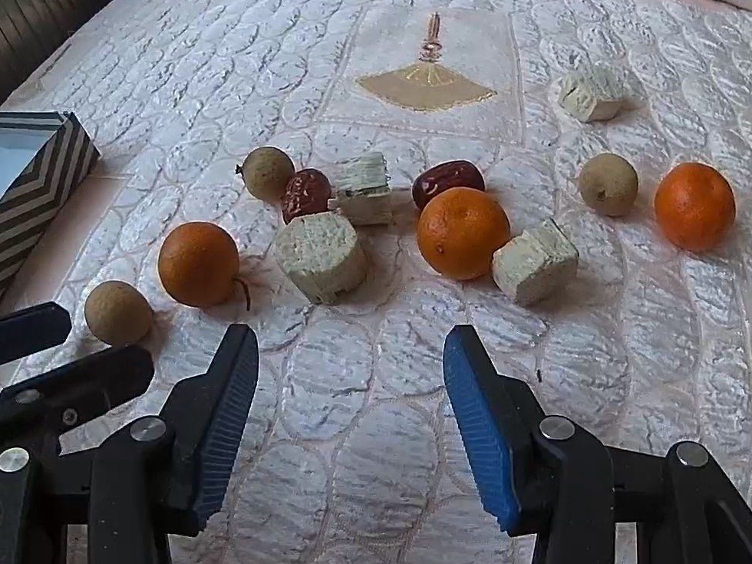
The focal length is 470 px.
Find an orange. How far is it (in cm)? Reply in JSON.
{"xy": [464, 225], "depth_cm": 15.3}
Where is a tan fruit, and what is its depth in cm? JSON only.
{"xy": [605, 180], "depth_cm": 15.9}
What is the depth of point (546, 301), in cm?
15.3
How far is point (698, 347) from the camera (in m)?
0.13
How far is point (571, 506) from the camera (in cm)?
5.6
